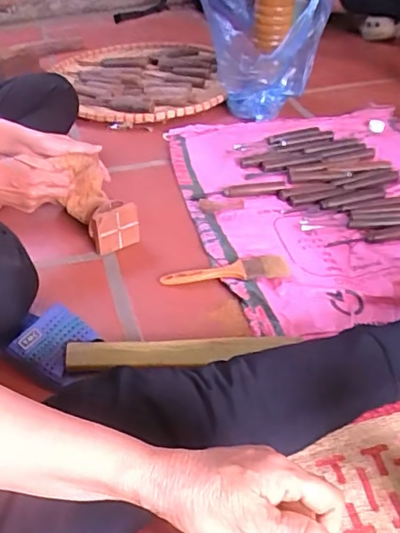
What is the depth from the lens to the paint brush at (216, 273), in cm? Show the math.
Edge pixels: (159, 279), (289, 269)
Actual size across the line of sight ~ 18.7 cm
Apparent size = sqrt((289 - 159)**2 + (279 - 269)**2) = 130 px
Focal length ~ 530 px
Depth = focal length * actual size / apparent size = 530 * 18.7 / 130 = 76.2 cm
